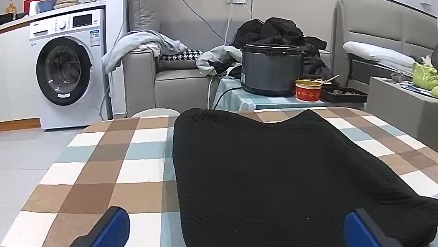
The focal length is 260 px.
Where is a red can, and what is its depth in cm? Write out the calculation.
Pixel: (308, 90)
Edge pixels: (294, 89), (321, 91)
Apparent size = sqrt((321 - 294)**2 + (91 - 89)**2) = 27 px
Real size ~ 13.0 cm
Distance = focal length * real size / apparent size = 260 * 13.0 / 27 = 125.2 cm
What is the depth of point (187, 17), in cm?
238.4
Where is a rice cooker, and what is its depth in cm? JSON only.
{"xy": [272, 68], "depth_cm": 126.6}
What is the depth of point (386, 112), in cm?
102.8
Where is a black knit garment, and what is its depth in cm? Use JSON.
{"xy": [285, 189], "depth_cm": 32.0}
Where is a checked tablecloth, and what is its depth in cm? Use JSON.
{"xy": [109, 172], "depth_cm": 37.5}
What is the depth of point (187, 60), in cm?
192.5
